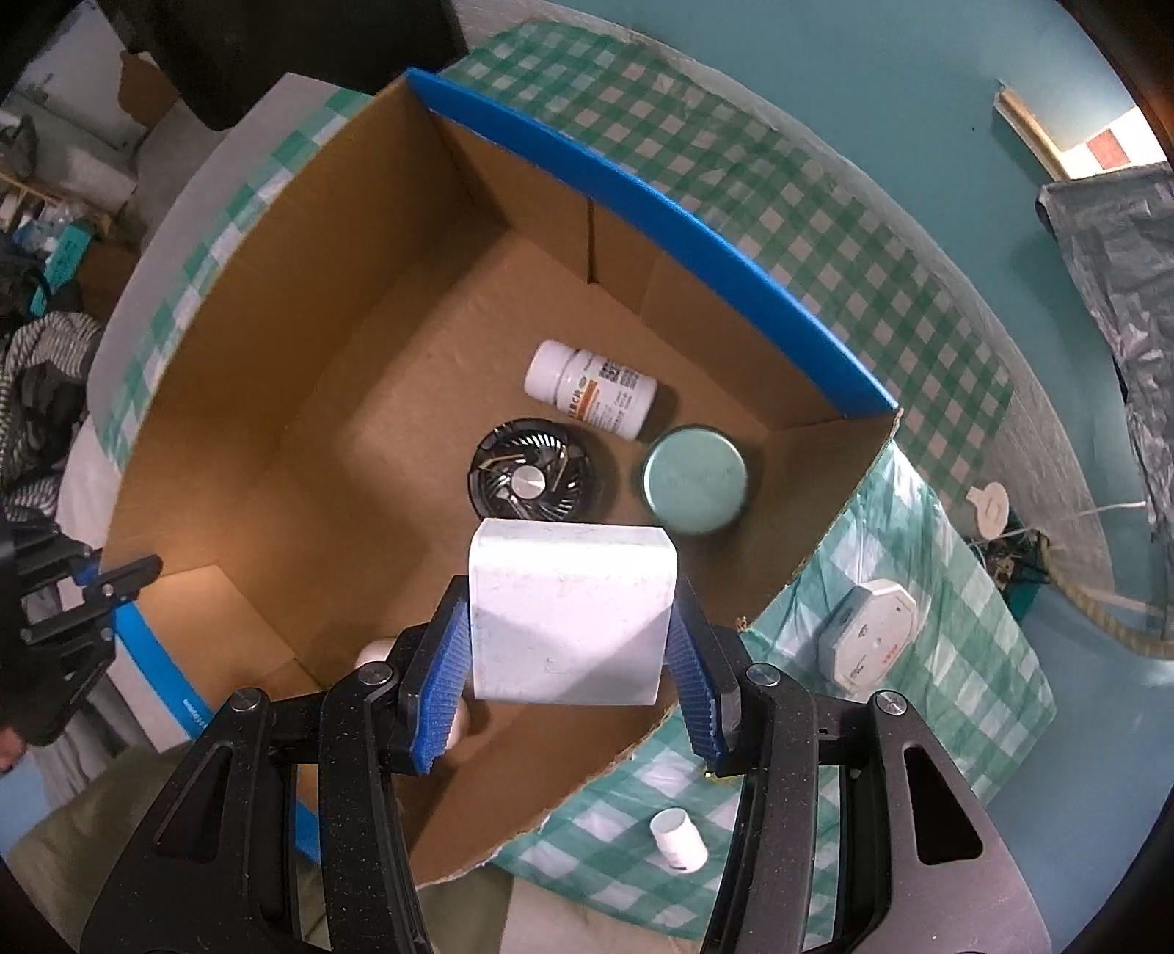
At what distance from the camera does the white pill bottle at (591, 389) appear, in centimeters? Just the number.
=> 19.8
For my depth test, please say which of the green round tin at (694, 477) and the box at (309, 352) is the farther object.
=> box
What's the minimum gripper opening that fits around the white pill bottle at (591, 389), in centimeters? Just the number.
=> 3.1
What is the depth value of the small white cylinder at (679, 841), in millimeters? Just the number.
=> 208
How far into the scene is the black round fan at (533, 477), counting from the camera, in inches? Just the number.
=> 8.0
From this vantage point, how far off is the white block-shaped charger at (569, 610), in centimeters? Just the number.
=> 10.8
